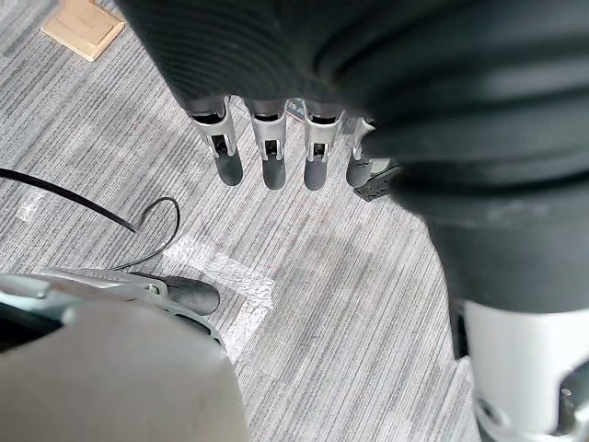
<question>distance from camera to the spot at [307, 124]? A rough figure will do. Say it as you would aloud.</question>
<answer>one hundred forty millimetres</answer>
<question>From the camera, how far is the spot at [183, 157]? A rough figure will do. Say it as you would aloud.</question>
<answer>five hundred seventy-five millimetres</answer>
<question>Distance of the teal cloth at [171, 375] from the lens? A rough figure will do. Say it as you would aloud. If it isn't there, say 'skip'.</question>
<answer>skip</answer>
